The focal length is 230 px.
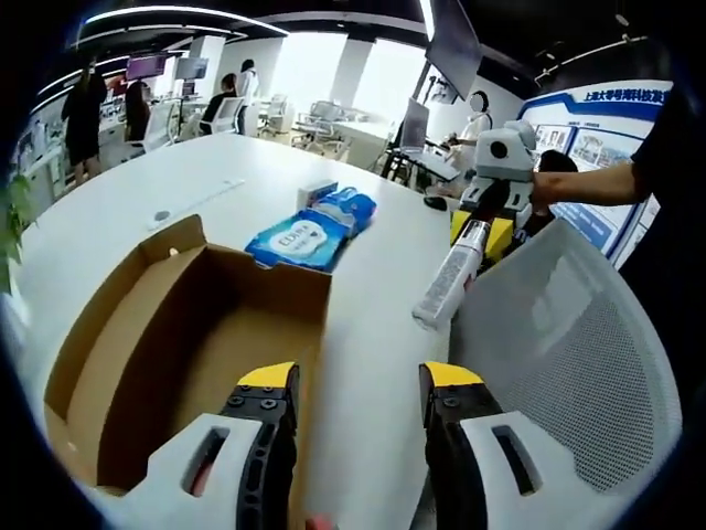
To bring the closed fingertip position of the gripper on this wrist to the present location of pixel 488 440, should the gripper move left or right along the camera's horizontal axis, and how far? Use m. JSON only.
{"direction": "right", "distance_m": 0.040}

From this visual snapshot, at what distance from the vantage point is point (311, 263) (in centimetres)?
34.1

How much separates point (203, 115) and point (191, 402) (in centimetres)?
316.9

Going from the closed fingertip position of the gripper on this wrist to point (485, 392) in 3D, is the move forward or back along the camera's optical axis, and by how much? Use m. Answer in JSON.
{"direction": "back", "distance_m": 0.051}

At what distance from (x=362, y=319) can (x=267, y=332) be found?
134mm

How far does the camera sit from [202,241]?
22.2 centimetres

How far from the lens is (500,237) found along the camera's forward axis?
0.653ft

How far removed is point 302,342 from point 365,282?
160mm

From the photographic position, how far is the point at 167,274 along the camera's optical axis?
0.616ft

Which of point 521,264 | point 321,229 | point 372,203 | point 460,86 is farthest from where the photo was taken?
point 460,86

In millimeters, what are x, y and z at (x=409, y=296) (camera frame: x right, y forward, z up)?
(83, 392, -58)

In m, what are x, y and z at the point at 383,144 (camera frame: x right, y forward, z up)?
(0.211, 2.077, 1.165)

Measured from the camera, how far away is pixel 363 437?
197 millimetres

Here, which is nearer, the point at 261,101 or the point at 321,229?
the point at 321,229

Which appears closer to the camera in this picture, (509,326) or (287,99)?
(509,326)

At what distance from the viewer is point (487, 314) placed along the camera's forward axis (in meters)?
0.34

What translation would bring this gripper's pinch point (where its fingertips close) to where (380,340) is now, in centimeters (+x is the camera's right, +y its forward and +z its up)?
(2.7, 18.2, -5.6)

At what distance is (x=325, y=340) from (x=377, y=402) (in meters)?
0.10

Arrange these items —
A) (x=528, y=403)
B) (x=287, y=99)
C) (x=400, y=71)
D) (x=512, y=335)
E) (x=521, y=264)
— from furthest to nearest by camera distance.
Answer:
(x=287, y=99)
(x=400, y=71)
(x=521, y=264)
(x=512, y=335)
(x=528, y=403)

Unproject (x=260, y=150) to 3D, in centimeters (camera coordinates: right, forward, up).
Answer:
(-39.9, 78.1, 44.1)

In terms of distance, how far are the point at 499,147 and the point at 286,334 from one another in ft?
1.14

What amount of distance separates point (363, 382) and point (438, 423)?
0.675 feet

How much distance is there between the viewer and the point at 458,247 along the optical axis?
0.697 feet

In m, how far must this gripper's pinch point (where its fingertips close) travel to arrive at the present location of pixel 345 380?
0.15

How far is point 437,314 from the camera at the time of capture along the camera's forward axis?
177mm

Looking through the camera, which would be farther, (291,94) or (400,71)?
(291,94)

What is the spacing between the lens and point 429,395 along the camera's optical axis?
86mm
